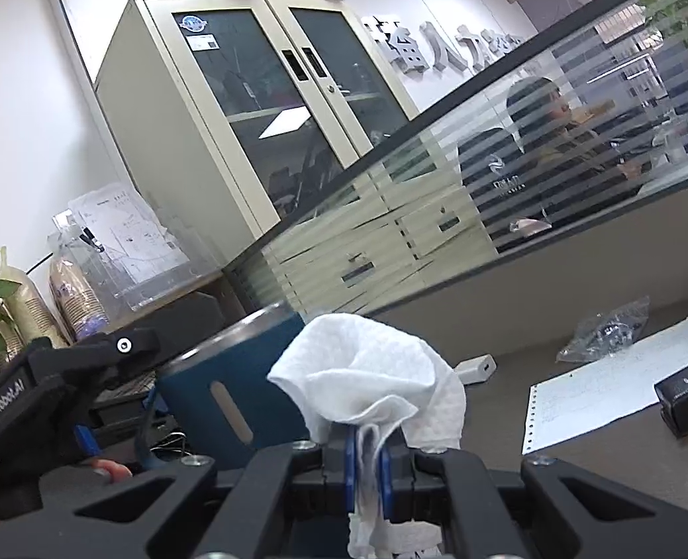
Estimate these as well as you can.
Estimate how far from the lens the spot at 500,153 is.
A: 54.0cm
B: 37.4cm
C: 113.1cm
D: 78.2cm
A

Which one is less deep in the scene, the spot at 230,520 or the spot at 26,106?
A: the spot at 230,520
B: the spot at 26,106
A

Which object, the spot at 441,88 or the spot at 85,71, has more distance to the camera?
A: the spot at 85,71
B: the spot at 441,88
B

Estimate depth: the spot at 357,436.
A: 6.8cm
B: 11.1cm
C: 18.1cm
B

If you measured straight from the spot at 344,187 to the spot at 26,106 with a ruler, what would you get?
A: 397.0cm
B: 203.7cm
C: 104.5cm
C

Taking depth into account, what's the distance between the spot at 85,71 and the spot at 441,88?
A: 86.1cm
B: 41.2cm
C: 179.9cm
C

Report the depth value at the spot at 344,187.
A: 72.2cm
B: 130.6cm
A

